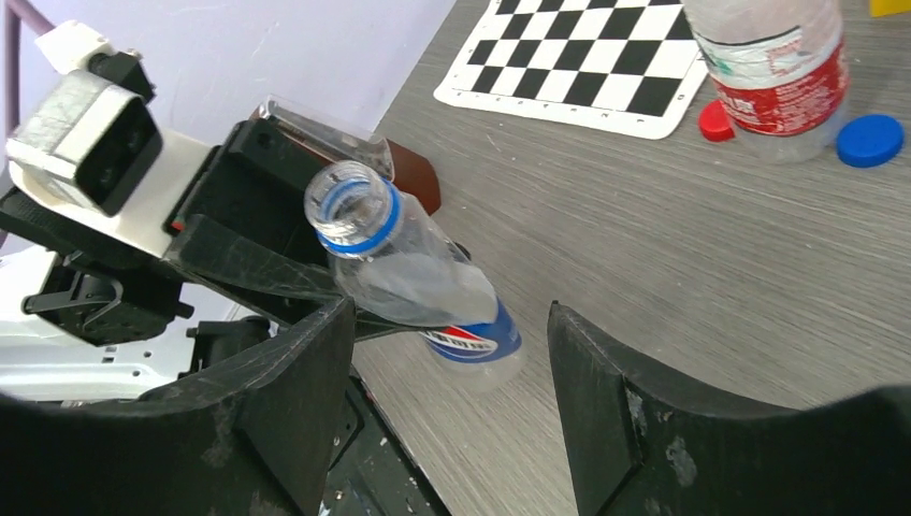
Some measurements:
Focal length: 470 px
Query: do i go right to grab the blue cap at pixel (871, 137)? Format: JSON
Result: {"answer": true}
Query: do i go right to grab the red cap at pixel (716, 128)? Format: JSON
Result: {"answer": true}
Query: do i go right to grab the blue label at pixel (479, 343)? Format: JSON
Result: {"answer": true}
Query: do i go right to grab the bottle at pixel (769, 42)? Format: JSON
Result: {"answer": true}
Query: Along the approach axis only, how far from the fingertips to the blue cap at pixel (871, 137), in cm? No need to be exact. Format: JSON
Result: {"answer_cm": 15}
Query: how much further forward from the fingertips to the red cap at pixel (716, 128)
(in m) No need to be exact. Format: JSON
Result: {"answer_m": 0.21}
